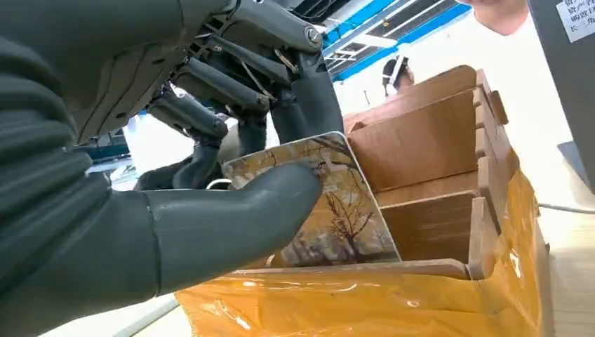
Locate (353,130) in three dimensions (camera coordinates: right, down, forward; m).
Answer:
(0.042, -0.033, 0.250)

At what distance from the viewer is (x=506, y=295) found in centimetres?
8.7

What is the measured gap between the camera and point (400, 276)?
101mm

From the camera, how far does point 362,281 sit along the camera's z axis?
111mm

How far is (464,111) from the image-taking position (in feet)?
0.66

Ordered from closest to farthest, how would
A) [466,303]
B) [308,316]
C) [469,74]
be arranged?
[466,303] < [308,316] < [469,74]

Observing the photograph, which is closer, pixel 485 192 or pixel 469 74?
pixel 485 192

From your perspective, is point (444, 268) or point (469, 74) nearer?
point (444, 268)

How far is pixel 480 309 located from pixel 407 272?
0.02 m

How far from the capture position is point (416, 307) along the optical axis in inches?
3.99

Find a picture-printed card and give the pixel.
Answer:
[330, 210]

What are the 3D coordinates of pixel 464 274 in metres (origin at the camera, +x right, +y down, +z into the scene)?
(0.049, 0.031, 0.090)

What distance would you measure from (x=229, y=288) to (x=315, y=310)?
0.177 ft

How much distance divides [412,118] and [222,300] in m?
0.17

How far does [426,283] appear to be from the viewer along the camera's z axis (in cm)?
9.7

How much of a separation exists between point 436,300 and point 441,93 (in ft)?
0.53

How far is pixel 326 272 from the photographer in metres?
0.12

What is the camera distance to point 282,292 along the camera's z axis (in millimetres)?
138
